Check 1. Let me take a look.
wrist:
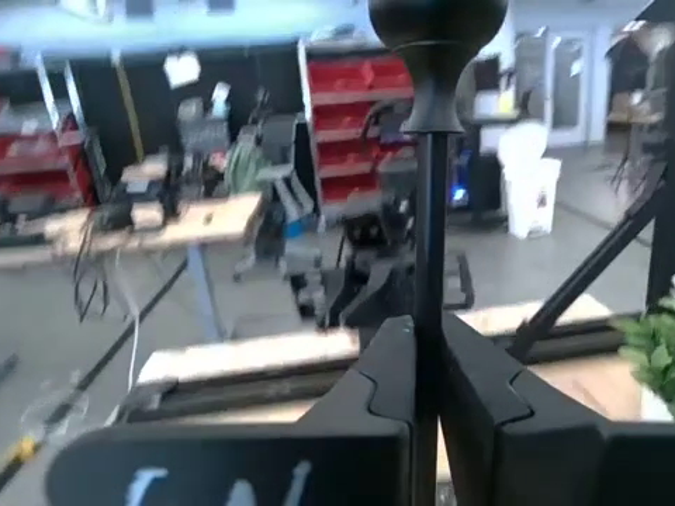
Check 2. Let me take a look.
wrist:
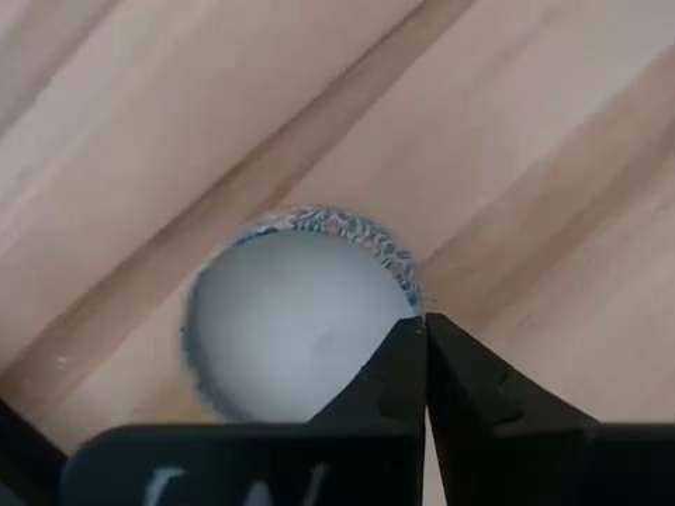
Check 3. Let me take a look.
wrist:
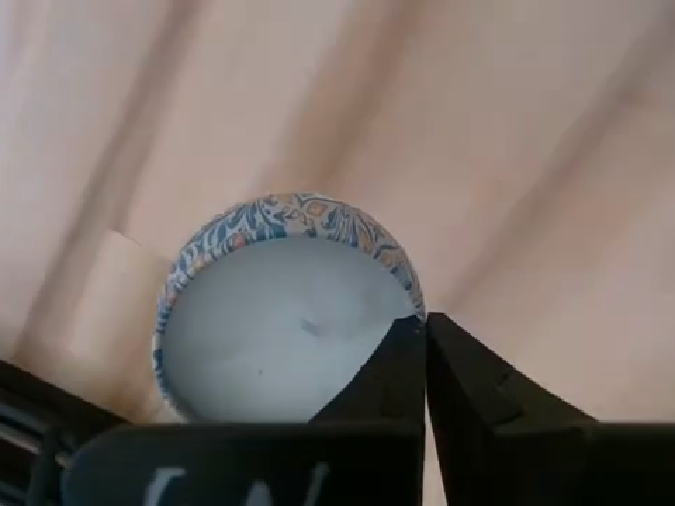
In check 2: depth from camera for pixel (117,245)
0.153 m.
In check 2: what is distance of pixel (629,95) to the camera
0.118 m.
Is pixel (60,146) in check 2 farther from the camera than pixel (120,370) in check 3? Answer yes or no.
No.
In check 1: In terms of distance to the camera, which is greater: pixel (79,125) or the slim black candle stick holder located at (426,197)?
Pixel (79,125).
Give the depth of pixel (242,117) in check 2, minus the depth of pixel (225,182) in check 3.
-0.050 m.
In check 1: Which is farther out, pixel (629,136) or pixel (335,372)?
Pixel (629,136).
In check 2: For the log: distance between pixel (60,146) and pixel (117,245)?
0.034 m.
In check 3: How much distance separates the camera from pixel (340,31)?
0.160 m.
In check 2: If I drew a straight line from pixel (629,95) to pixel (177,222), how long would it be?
0.138 m.
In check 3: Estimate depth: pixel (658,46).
0.143 m.
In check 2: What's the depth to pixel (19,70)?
0.145 m.
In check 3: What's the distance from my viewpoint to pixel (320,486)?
0.036 m.
